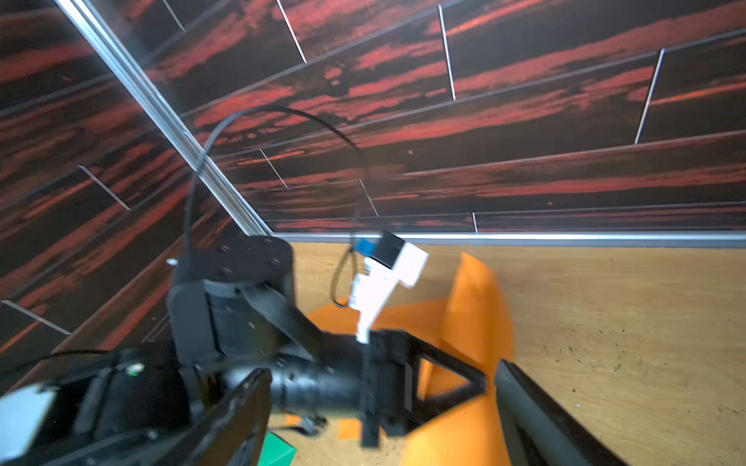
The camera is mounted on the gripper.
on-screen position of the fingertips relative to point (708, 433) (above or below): above
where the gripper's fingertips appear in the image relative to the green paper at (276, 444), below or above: above
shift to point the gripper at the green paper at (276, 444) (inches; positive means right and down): (-6.1, 14.1)
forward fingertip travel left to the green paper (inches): 6.1
